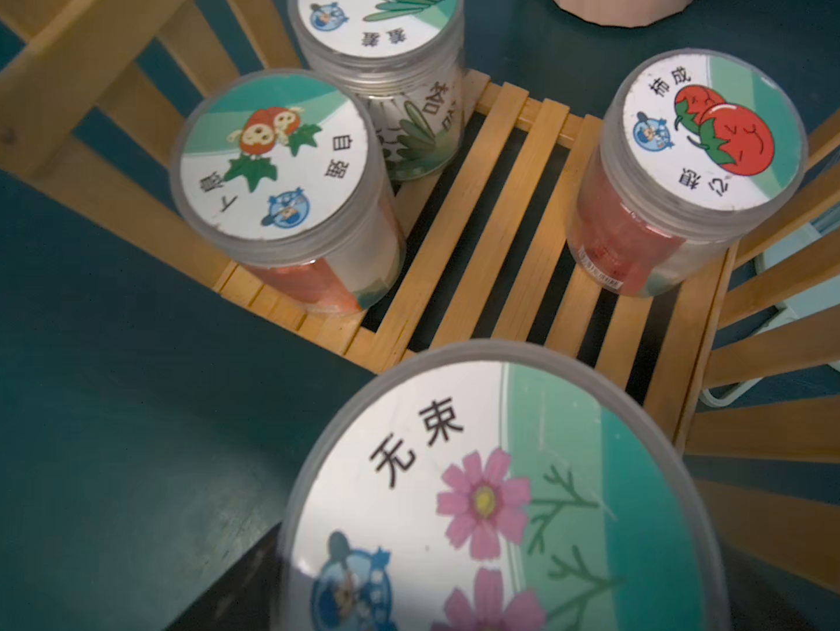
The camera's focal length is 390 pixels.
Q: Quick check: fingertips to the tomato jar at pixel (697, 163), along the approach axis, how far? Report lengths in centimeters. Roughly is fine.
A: 11 cm in the pointing direction.
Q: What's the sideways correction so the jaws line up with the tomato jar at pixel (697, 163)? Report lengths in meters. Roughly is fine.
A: That's 0.09 m to the right.
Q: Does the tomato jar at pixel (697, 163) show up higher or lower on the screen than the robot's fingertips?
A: In the frame, the tomato jar at pixel (697, 163) appears higher than the robot's fingertips.
